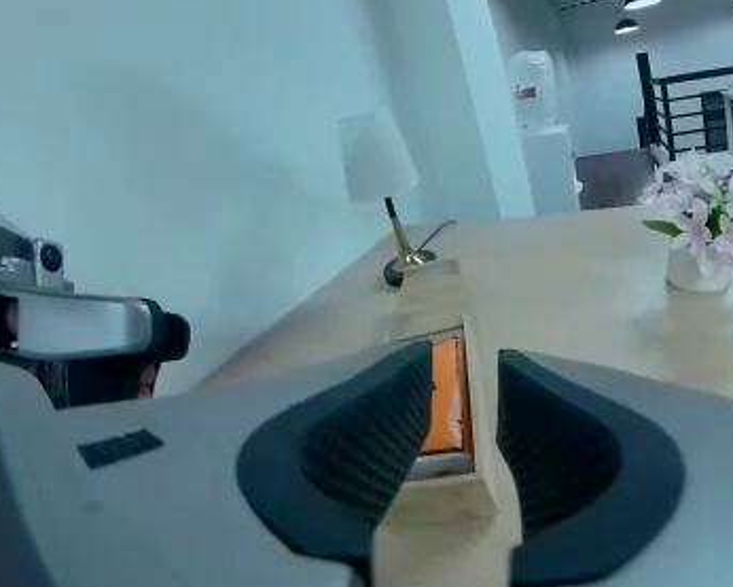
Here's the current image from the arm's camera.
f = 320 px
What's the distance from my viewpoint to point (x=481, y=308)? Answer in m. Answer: That's 0.543 meters.
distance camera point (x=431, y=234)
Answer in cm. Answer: Roughly 93.0 centimeters.
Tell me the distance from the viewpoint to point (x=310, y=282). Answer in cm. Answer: 86.4 centimeters, roughly.
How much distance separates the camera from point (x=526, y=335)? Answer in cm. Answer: It's about 44.5 centimeters away.
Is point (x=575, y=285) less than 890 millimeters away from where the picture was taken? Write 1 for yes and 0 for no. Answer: 1
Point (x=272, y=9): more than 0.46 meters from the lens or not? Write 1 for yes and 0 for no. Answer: 1
